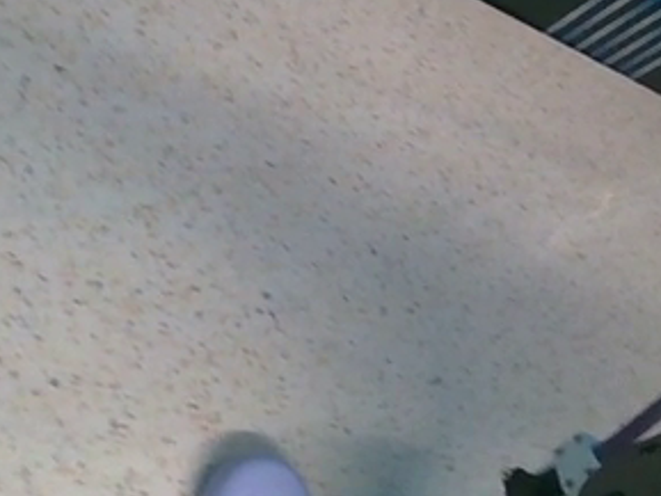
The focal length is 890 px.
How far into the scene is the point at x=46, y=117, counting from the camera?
Approximately 36.9 centimetres.
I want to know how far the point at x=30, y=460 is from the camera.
About 31.6 centimetres.
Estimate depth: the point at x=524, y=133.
Somewhere near 59.9 centimetres.
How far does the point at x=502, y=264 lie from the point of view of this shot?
Roughly 53.0 centimetres.
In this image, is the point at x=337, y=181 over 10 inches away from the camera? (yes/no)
Yes
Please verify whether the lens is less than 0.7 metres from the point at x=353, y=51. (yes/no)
Yes
